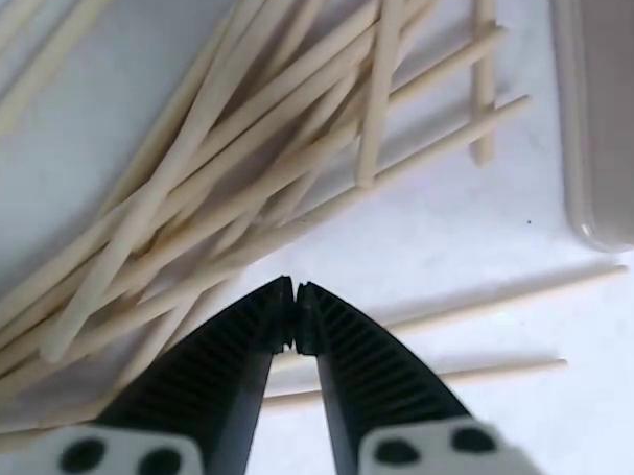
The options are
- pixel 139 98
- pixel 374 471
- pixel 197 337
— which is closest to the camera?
pixel 374 471

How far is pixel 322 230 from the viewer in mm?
148

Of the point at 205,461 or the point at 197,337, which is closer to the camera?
the point at 205,461

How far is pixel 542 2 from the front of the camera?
0.147 metres

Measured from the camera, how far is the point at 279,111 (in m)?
0.132

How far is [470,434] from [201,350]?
0.058 metres

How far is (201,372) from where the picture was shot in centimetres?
9.7

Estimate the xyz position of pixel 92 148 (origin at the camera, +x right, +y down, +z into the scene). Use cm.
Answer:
(-6.2, -2.5, 13.2)

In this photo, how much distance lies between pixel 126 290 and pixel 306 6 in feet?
0.311

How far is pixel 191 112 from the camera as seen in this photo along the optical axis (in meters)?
0.128

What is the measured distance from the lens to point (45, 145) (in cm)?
13.0

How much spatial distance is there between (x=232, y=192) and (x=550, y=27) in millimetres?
113

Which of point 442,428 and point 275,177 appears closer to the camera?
point 442,428

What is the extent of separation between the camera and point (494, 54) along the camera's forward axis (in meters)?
0.147

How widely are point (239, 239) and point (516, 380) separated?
0.366 feet

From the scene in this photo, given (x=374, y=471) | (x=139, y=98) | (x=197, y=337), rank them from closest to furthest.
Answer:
(x=374, y=471)
(x=197, y=337)
(x=139, y=98)

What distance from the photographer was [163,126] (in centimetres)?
13.1

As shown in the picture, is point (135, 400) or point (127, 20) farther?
point (127, 20)

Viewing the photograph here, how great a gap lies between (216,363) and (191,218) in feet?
0.170

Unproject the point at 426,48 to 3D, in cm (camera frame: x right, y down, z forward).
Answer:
(3.3, -5.7, 14.3)

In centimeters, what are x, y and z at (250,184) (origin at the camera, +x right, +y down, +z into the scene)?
(-2.0, -1.6, 14.1)

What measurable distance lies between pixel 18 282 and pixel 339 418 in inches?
4.04

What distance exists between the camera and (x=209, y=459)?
0.252 ft
